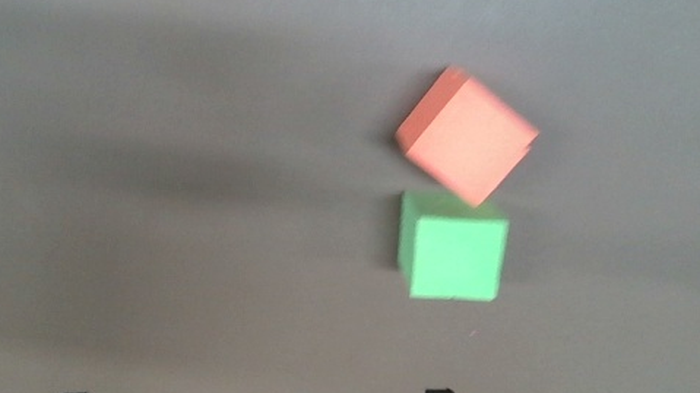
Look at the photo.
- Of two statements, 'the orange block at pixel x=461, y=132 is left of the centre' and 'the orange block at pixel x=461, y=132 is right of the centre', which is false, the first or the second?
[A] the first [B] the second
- A
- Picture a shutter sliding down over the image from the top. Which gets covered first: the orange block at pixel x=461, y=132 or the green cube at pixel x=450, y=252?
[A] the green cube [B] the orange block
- B
